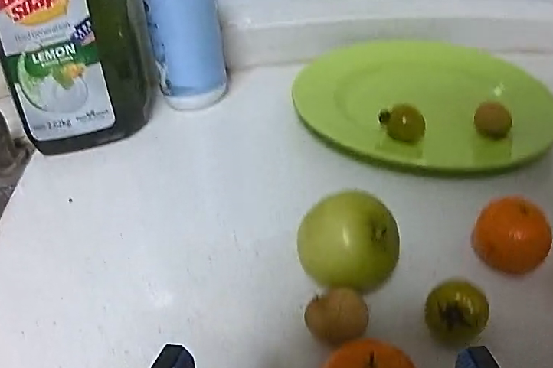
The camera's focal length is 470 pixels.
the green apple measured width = 1.9in
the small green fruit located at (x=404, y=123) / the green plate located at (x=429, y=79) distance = 4.8in
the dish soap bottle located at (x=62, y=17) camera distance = 10.7in
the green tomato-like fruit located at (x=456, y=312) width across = 1.2in
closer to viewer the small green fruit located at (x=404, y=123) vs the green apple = the green apple
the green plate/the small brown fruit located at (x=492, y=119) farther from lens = the green plate
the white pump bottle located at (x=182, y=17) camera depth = 12.8in
